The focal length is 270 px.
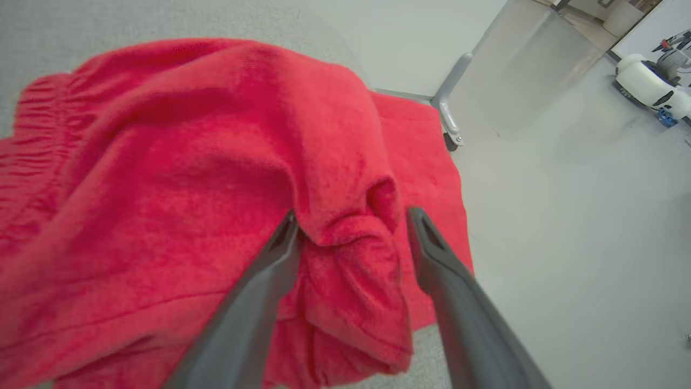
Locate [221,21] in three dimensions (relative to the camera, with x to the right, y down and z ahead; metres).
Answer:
(-0.124, -0.169, 0.258)

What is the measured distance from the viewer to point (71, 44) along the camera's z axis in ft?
0.589

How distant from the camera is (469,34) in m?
0.711

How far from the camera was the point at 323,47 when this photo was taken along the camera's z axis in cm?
30.6

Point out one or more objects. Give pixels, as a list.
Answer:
- garment [162, 162]

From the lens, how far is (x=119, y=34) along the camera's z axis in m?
0.200

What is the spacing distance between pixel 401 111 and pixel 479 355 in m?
0.177

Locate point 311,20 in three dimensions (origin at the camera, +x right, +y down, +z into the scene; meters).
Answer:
(-0.045, -0.219, 0.335)

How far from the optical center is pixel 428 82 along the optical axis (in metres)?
0.847

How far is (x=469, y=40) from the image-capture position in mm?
726

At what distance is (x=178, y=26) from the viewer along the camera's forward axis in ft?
0.753

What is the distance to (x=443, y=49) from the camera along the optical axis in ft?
2.449

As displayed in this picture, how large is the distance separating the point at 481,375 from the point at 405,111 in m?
0.184
